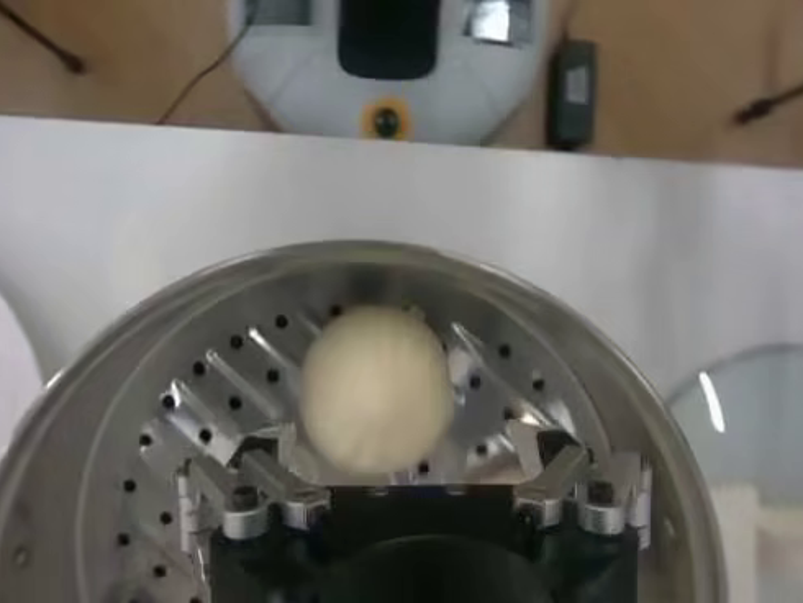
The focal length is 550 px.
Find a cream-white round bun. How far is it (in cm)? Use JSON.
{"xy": [377, 385], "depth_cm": 22.9}
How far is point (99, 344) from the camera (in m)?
0.193
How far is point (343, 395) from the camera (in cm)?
23.2
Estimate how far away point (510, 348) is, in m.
0.276
